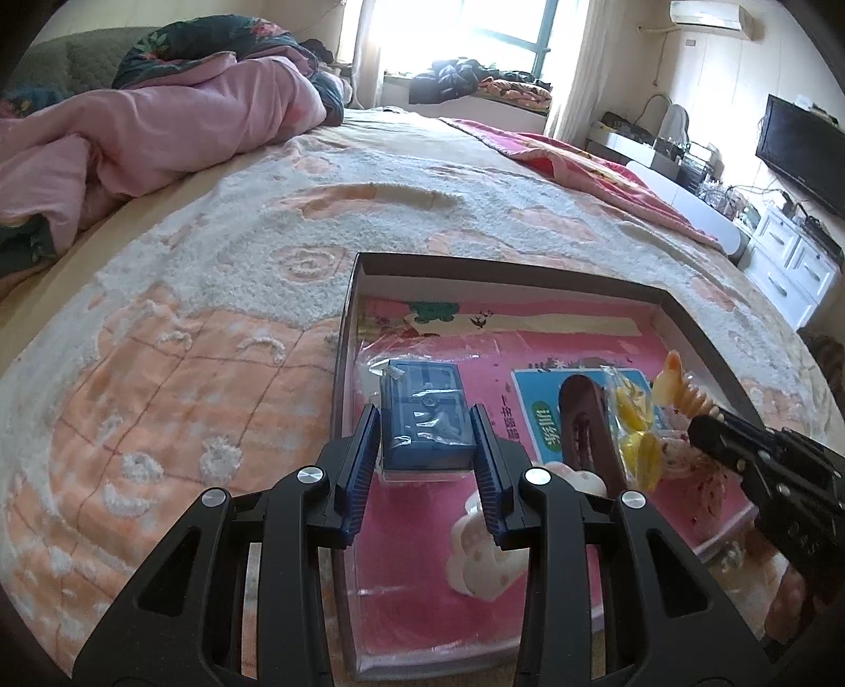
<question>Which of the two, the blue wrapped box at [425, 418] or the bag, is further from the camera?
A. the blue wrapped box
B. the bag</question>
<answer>B</answer>
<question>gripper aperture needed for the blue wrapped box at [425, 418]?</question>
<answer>2.9 cm</answer>
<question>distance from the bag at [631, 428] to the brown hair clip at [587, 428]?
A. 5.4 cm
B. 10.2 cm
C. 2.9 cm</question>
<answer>C</answer>
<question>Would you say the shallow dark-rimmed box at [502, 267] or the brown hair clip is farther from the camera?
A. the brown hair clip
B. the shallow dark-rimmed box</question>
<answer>B</answer>
